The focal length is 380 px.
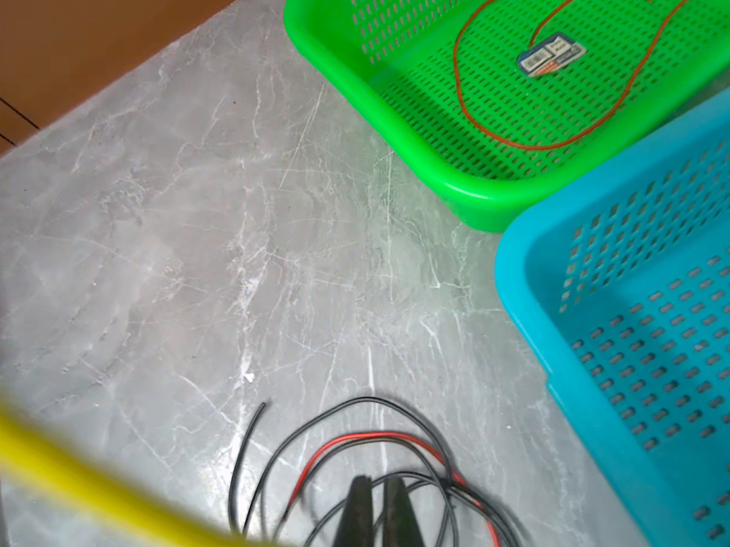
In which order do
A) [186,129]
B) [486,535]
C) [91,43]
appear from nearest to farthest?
1. [486,535]
2. [186,129]
3. [91,43]

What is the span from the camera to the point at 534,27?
0.358 metres

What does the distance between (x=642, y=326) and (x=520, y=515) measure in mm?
135

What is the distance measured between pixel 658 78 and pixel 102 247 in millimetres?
512

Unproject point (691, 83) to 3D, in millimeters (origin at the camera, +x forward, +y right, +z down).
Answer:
(197, 175, -95)

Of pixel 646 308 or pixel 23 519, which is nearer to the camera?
pixel 646 308

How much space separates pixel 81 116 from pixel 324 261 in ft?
1.204

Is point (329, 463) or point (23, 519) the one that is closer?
point (329, 463)

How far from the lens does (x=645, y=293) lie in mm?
243

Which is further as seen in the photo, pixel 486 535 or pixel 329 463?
pixel 329 463

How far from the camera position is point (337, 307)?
11.64 inches

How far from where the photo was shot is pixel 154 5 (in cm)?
50.7

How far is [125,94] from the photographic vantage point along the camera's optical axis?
46.3 centimetres

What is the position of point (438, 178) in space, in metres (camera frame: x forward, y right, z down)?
(0.205, 0.040, -0.047)

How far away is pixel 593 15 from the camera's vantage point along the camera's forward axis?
34.8cm

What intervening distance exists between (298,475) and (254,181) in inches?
9.47

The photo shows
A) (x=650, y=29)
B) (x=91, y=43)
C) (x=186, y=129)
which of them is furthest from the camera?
(x=91, y=43)

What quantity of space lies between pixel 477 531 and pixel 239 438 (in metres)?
0.166

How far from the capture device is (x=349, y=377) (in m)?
0.272

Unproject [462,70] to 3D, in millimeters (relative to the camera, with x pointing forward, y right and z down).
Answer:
(356, 92, -177)

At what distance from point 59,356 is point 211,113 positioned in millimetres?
256

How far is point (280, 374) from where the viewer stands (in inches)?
11.23

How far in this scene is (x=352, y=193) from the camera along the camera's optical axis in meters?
0.335
